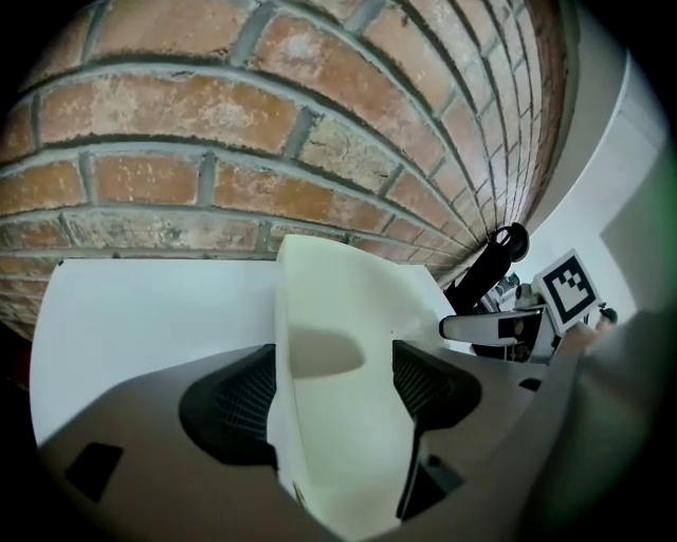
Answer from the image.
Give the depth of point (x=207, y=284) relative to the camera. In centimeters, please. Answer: 15.3 centimeters.
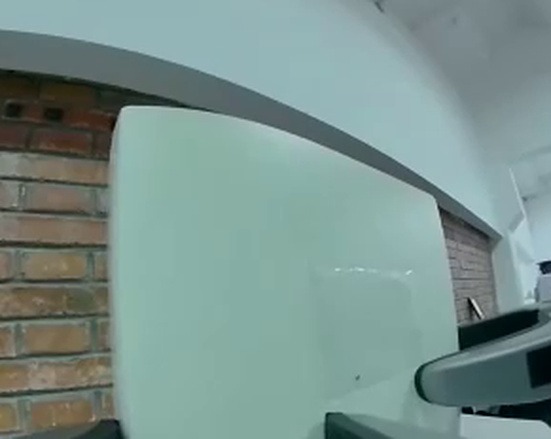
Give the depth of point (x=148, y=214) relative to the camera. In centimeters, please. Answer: 8.5 centimeters.
